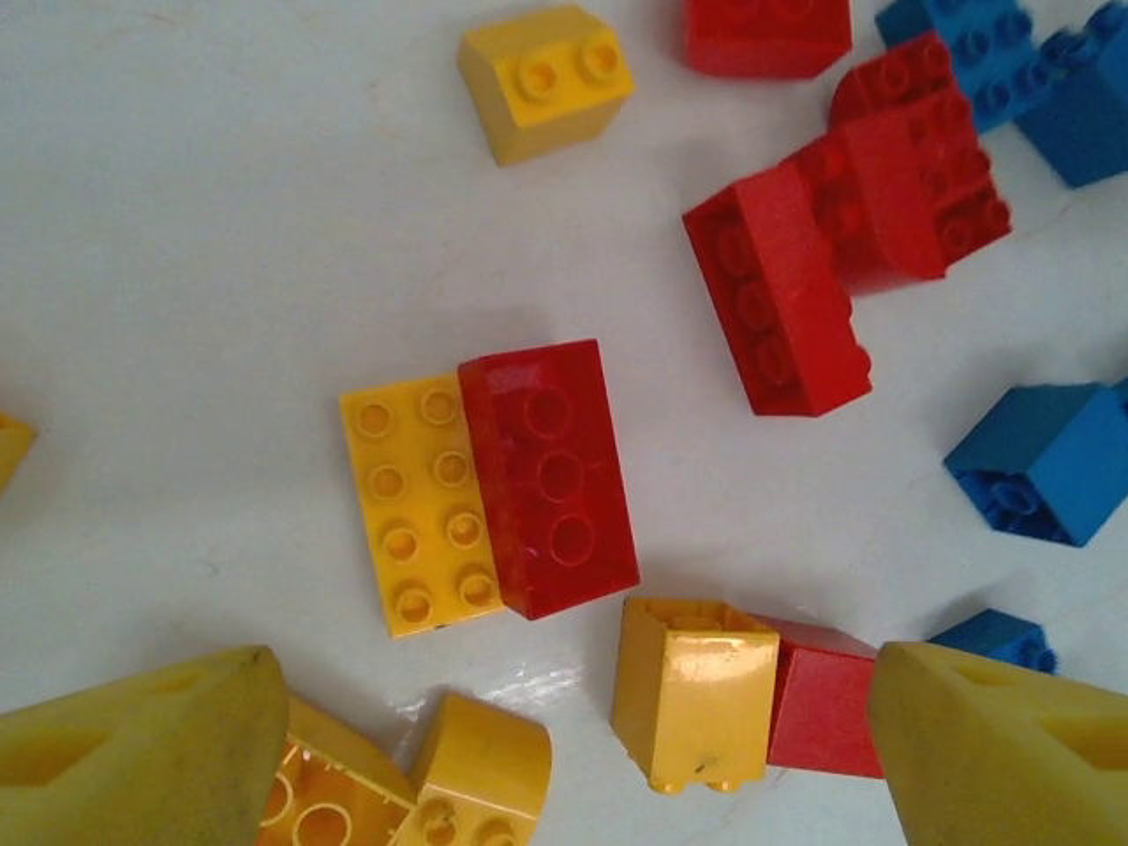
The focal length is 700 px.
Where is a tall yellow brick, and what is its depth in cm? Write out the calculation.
Location: (693, 688)
Endpoints: (683, 788), (704, 601)
Span in pixels = √((704 - 683)² + (788 - 601)²) = 188 px
True span ≈ 5.0 cm
Distance from the camera = focal length · true span / span in pixels = 700 · 5.0 / 188 = 18.6 cm
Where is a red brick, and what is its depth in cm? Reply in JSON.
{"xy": [825, 705], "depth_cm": 18.0}
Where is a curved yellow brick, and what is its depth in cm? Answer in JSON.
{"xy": [476, 767], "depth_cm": 17.2}
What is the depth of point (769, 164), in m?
0.207
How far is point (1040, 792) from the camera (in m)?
0.061
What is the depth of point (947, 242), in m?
0.196
